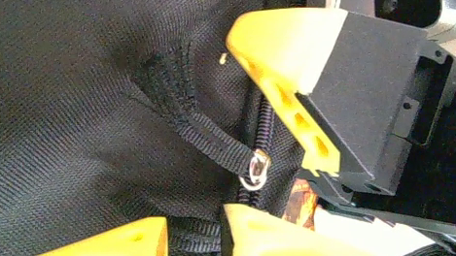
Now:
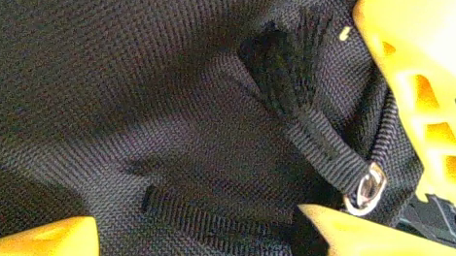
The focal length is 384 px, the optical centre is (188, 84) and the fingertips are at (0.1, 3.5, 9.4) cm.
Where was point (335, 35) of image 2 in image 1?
[216, 60]
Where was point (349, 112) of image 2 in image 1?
[237, 114]
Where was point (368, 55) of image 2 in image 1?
[244, 72]
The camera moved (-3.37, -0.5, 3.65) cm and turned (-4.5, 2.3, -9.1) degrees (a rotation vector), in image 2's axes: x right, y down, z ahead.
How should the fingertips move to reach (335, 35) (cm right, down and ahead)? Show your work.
In image 1: (216, 60)
Lens distortion: small
Corrected for the turn = (216, 60) rotated by (4.5, -2.3, 9.1) degrees = (207, 33)
Disparity in x = 207 - 335 = -128 px
Pixels from centre = 207 - 188 = 19 px
Depth = (focal length · move right - pixels from centre · move ahead) / disparity = (384 · (-3.37) - 19 · 3.65) / (-128) = (-1294.08 - 69.35) / (-128) = -1363.43 / (-128) = 10.7 cm
Right of the camera = (x - centre x) · depth / focal length = (335 - 188) · 10.7 / 384 = 4.1 cm
Down from the camera = (y - centre y) · depth / focal length = (35 - 84) · 10.7 / 384 = -1.4 cm
From the fingertips = (right, down, depth) - fingertips = (4.1, -1.4, 10.7) - (0.1, 3.5, 9.4) = (4.0, -4.9, 1.3) cm
Between the fingers? no
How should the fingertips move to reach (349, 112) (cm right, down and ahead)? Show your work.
In image 1: (237, 114)
Lens distortion: small
Corrected for the turn = (237, 114) rotated by (4.5, -2.3, 9.1) degrees = (218, 90)
Disparity in x = 218 - 349 = -131 px
Pixels from centre = 218 - 188 = 30 px
Depth = (focal length · move right - pixels from centre · move ahead) / disparity = (384 · (-3.37) - 30 · 3.65) / (-131) = (-1294.08 - 109.5) / (-131) = -1403.58 / (-131) = 10.7 cm
Right of the camera = (x - centre x) · depth / focal length = (349 - 188) · 10.7 / 384 = 4.5 cm
Down from the camera = (y - centre y) · depth / focal length = (112 - 84) · 10.7 / 384 = 0.8 cm
From the fingertips = (right, down, depth) - fingertips = (4.5, 0.8, 10.7) - (0.1, 3.5, 9.4) = (4.4, -2.7, 1.3) cm
Between the fingers? no
